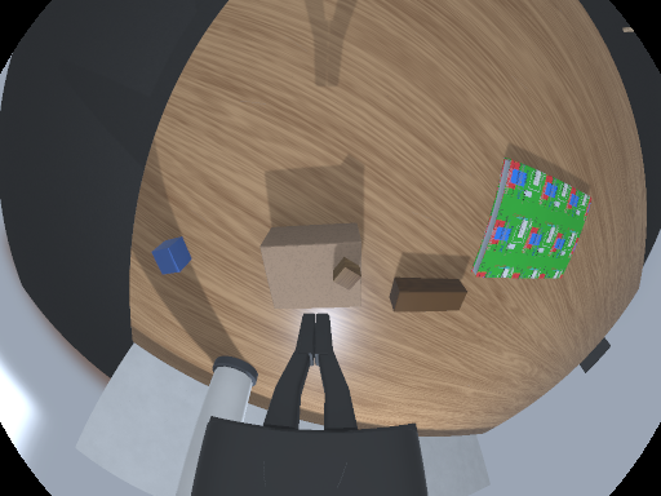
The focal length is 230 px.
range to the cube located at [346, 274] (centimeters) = 19.8
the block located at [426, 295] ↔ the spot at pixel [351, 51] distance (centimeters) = 27.4
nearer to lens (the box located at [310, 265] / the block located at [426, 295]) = box
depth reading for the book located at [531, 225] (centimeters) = 22.5
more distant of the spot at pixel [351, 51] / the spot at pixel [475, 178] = spot at pixel [475, 178]
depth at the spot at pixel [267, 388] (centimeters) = 41.4
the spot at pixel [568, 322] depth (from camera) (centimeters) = 35.4
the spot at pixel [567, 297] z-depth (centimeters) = 31.1
